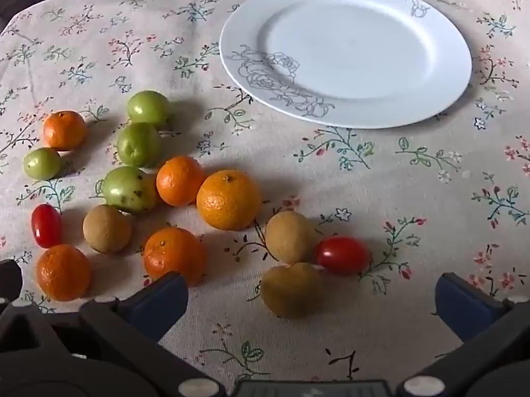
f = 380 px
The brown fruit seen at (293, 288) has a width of 3 cm.
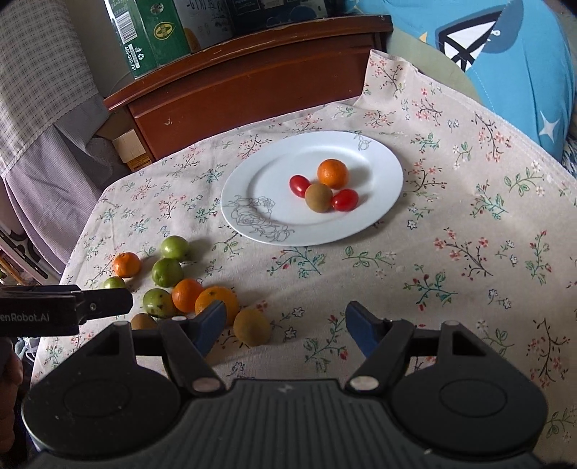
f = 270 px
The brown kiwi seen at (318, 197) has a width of 3 cm.
